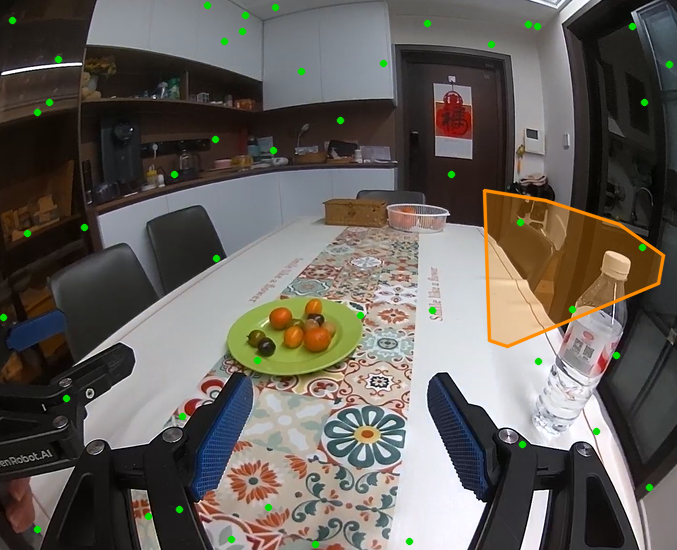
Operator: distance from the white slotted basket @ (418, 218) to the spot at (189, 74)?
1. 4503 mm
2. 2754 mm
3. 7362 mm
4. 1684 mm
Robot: 4.
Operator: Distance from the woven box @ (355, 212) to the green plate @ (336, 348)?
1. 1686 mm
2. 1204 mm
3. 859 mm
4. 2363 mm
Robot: 3.
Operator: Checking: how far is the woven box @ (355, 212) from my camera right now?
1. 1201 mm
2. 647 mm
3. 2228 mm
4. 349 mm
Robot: 1.
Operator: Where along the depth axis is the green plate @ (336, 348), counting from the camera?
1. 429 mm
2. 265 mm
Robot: 1.
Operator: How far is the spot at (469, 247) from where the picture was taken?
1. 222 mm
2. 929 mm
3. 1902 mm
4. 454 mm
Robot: 2.
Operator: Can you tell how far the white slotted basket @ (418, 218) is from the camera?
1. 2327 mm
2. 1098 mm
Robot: 2.
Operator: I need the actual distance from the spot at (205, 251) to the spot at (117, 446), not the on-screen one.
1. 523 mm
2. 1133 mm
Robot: 2.
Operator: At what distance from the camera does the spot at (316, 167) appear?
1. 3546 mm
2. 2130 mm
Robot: 2.
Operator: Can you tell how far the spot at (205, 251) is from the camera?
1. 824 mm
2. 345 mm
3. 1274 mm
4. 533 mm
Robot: 3.
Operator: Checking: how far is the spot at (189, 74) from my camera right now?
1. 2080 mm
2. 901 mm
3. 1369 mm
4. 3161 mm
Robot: 3.
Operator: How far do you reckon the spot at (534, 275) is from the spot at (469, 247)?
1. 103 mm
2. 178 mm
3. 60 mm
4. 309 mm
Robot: 4.
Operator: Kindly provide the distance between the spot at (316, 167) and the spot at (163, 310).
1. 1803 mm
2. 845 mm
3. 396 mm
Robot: 1.
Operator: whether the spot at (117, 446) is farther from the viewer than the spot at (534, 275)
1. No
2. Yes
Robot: 1.
